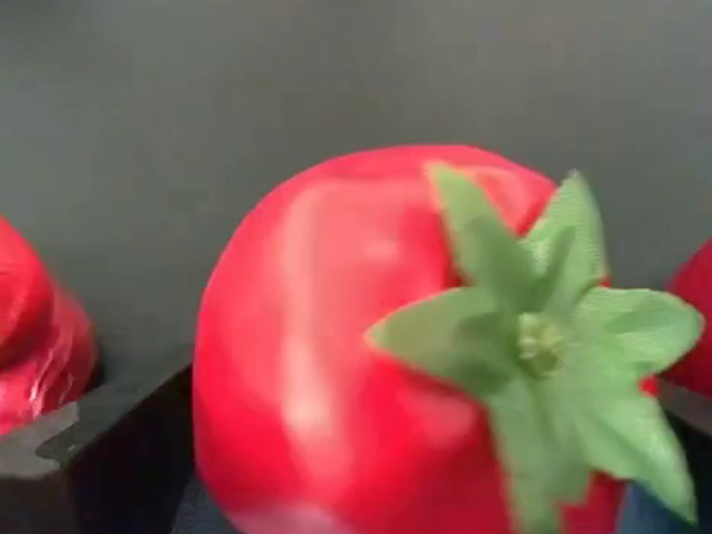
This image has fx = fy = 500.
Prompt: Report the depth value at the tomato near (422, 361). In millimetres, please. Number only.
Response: 59

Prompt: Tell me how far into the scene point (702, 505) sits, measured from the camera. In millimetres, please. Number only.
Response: 67

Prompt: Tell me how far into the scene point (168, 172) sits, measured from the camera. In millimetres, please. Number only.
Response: 143

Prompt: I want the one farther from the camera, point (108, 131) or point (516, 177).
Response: point (108, 131)

